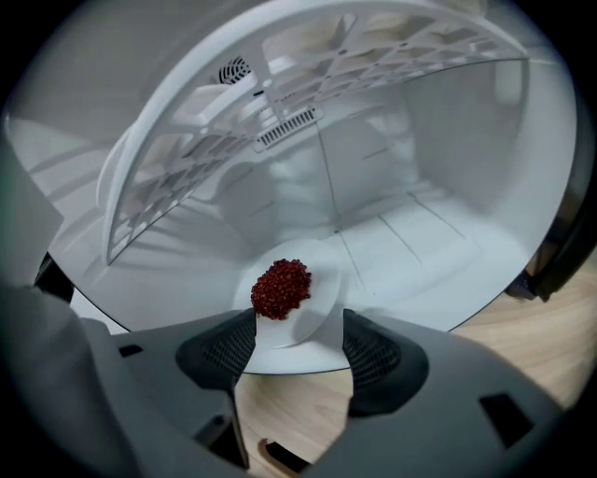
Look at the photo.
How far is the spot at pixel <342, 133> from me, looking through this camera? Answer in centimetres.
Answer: 16.2
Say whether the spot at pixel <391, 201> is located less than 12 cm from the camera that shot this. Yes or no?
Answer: No.
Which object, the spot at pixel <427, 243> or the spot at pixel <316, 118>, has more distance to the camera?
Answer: spot at pixel <316, 118>
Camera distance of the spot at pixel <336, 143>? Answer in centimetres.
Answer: 17.1
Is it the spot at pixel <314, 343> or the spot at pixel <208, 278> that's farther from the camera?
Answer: spot at pixel <208, 278>
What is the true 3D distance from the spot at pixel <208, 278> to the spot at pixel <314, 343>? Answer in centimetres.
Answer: 15.9
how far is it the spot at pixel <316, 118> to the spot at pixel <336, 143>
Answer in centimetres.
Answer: 4.4
